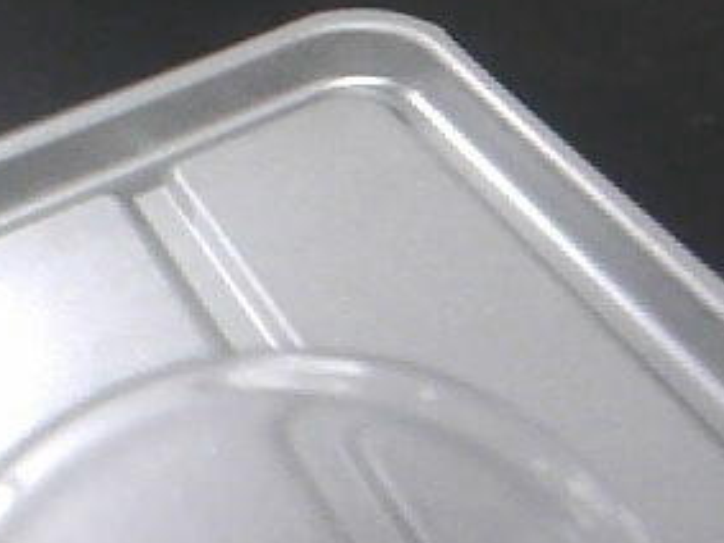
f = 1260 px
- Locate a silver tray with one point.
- 502,252
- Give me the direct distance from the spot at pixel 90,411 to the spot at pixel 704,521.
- approximately 0.084 m
